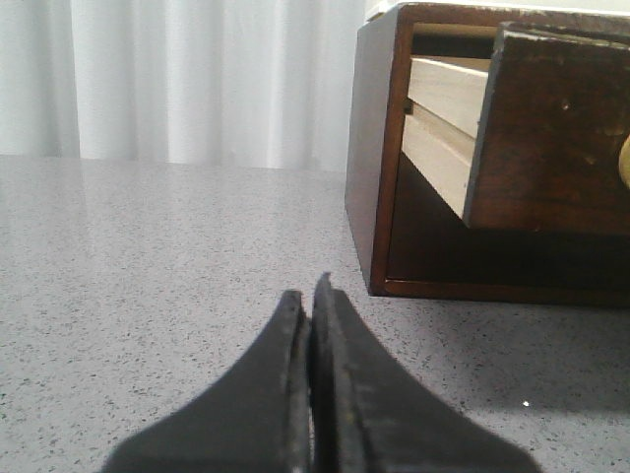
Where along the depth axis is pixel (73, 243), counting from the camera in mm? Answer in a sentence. The range from the camera to pixel (73, 243) is 451 mm.
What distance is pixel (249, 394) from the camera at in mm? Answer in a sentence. The camera sees pixel (249, 394) at a depth of 73 mm.
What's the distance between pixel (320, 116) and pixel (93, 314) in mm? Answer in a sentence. The straight-line distance between pixel (320, 116) and pixel (93, 314) is 524 mm.
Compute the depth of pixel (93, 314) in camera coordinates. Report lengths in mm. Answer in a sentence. From where the picture was taken, pixel (93, 314) is about 333 mm away.
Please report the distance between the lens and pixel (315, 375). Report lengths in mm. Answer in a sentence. The camera is separated from pixel (315, 375) by 106 mm.
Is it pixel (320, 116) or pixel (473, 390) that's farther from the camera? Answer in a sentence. Of pixel (320, 116) and pixel (473, 390), the camera is farther from pixel (320, 116).
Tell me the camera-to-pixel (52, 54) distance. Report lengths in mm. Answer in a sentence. The range from the camera to pixel (52, 54) is 741 mm.
